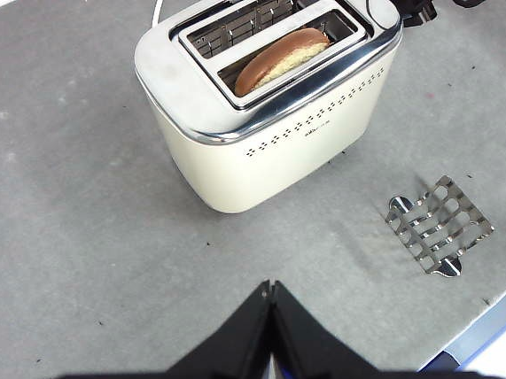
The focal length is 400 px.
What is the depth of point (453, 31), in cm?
62.8
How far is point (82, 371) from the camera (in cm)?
43.3
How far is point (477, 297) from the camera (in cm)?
46.9
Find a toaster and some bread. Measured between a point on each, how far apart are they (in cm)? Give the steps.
Toaster: pixel (243, 148), depth ≈ 35.9 cm
Bread: pixel (294, 49), depth ≈ 36.9 cm
Gap across the image ≈ 10.3 cm
Depth gap = 36.9 - 35.9 = 1.0 cm
Distance = √(gap across the image² + depth gap²) = √(10.3² + 1.0²) = 10.3 cm
